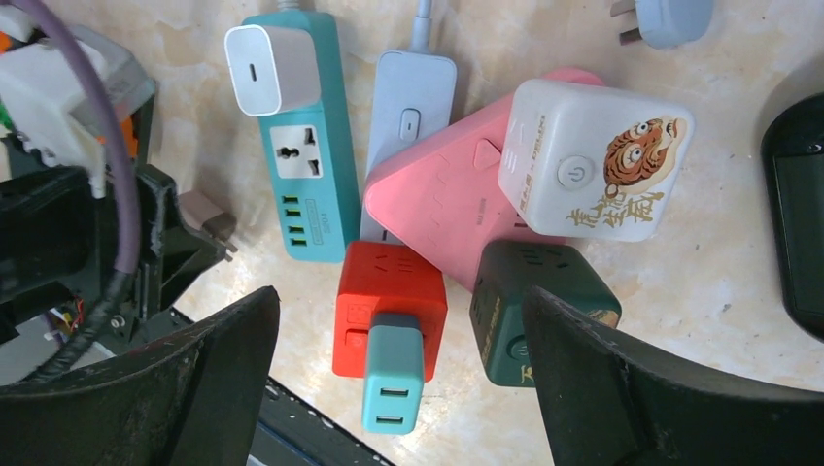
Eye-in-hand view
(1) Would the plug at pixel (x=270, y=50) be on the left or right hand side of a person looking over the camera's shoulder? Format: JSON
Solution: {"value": "left"}
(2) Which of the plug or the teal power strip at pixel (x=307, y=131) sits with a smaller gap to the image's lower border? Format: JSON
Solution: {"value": "the teal power strip"}
